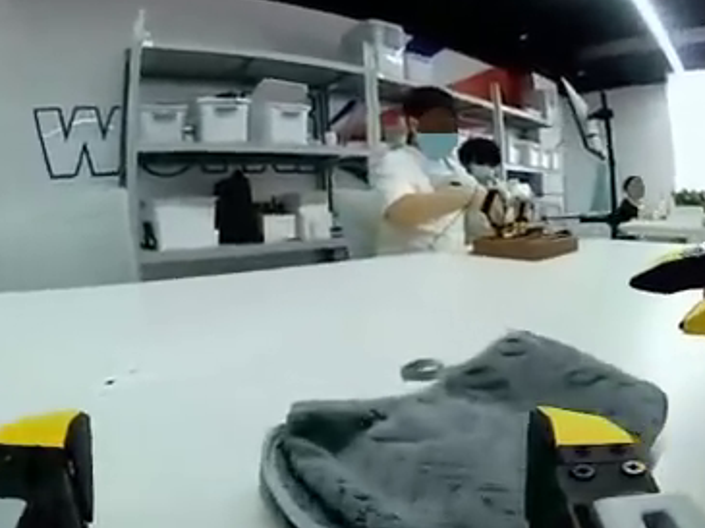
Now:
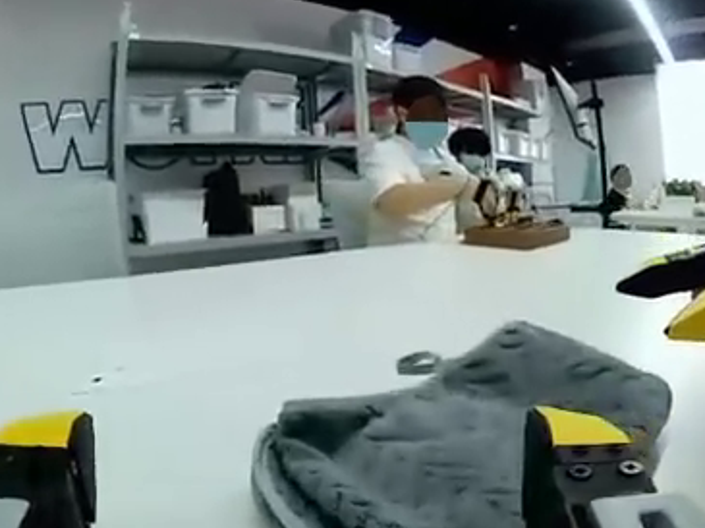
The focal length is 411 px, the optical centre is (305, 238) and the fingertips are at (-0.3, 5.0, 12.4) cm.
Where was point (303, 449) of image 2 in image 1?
[310, 448]
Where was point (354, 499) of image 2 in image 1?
[356, 494]
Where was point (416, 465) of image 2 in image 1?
[415, 463]
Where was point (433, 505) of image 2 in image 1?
[430, 500]
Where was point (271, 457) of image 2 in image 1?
[279, 455]
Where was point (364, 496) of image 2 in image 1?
[364, 490]
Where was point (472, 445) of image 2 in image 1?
[468, 446]
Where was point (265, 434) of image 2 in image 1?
[274, 433]
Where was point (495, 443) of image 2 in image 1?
[490, 444]
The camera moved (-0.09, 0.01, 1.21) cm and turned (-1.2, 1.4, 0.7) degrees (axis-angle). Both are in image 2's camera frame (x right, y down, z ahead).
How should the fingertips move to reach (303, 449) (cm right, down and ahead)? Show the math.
In image 1: (310, 448)
Lens distortion: significant, but it mostly cancels in the depth
Without the rotation = (310, 448) rotated by (1.2, -1.4, -0.7) degrees = (302, 437)
Shift in y = 437 - 449 = -12 px
Pixels from centre = 437 - 238 = 199 px
Depth = (focal length * move down - pixels from centre * move ahead) / shift = (411 * 0.01 - 199 * 1.21) / (-12) = (4.11 - 240.79) / (-12) = -236.68 / (-12) = 19.7 cm
Right of the camera ~ -0.1 cm
Down from the camera ~ 11.1 cm
Offset = (right, down, depth) - fingertips = (-0.1, 11.1, 19.7) - (-0.3, 5.0, 12.4) = (0.2, 6.1, 7.3) cm
Between the fingers? no
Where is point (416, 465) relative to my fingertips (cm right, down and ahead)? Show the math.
In image 1: (415, 463)
Lens distortion: too large to triangulate
Depth by eye ~ 17.2 cm
Right of the camera ~ 5.4 cm
Down from the camera ~ 11.0 cm
Offset = (right, down, depth) - fingertips = (5.4, 11.0, 17.2) - (-0.3, 5.0, 12.4) = (5.7, 6.0, 4.8) cm
Between the fingers? no
